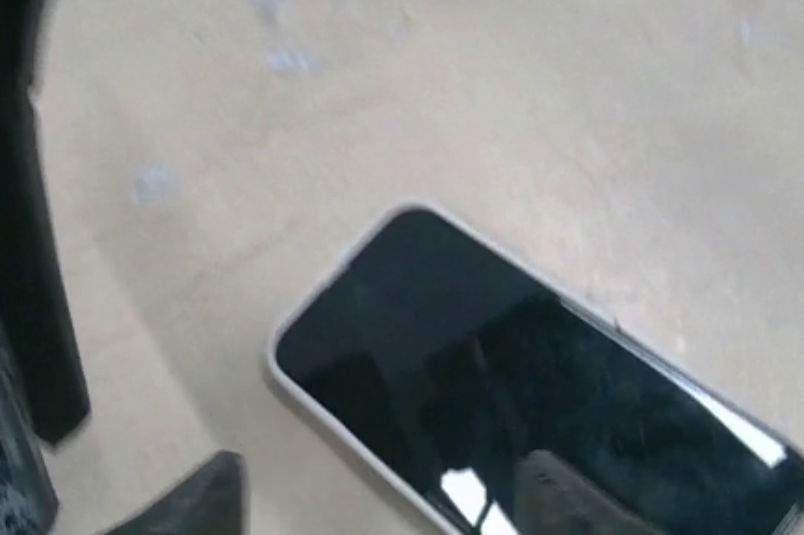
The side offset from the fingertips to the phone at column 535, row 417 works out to 4.2 centimetres to the right.
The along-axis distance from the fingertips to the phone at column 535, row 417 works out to 5.1 centimetres.
